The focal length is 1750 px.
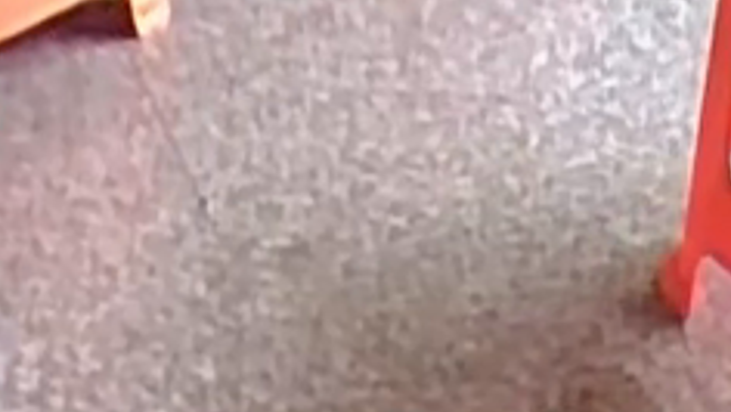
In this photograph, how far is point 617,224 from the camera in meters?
1.318

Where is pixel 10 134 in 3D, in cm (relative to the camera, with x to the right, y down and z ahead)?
(-29.5, -6.0, 147.7)

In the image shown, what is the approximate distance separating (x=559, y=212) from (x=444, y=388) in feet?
0.662

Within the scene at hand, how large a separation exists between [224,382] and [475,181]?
11.94 inches

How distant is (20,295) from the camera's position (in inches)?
49.93

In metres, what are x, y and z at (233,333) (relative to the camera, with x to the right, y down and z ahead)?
(-0.089, 0.086, 1.209)

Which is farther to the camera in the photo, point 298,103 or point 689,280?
point 298,103

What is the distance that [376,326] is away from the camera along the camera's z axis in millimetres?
1213

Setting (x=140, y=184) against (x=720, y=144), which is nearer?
(x=720, y=144)

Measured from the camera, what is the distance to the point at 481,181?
4.487 ft

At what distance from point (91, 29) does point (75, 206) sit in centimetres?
28.1

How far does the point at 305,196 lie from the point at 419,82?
9.11 inches

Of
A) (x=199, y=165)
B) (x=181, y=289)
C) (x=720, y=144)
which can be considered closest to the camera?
(x=720, y=144)

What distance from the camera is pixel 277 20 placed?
62.03 inches

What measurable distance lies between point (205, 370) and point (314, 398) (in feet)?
0.244

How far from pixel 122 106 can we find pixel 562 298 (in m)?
0.437

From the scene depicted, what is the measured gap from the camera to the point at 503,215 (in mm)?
1320

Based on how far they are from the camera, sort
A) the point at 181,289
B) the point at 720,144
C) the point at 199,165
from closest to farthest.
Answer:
the point at 720,144
the point at 181,289
the point at 199,165

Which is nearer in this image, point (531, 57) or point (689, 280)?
point (689, 280)

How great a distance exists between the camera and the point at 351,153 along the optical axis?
1429 mm

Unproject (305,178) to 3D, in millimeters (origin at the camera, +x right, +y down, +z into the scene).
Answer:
(-47, -22, 1383)

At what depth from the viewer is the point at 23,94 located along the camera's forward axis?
1.470m

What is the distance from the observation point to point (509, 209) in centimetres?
132.6
